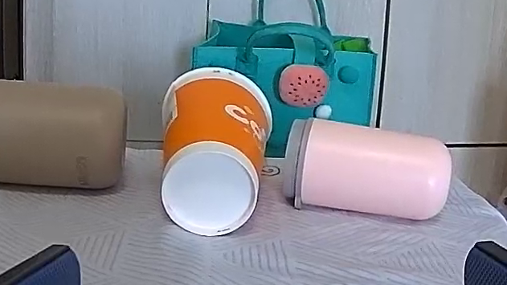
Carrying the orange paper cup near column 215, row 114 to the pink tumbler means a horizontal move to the right in the frame.
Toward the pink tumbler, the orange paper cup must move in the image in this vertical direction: down.
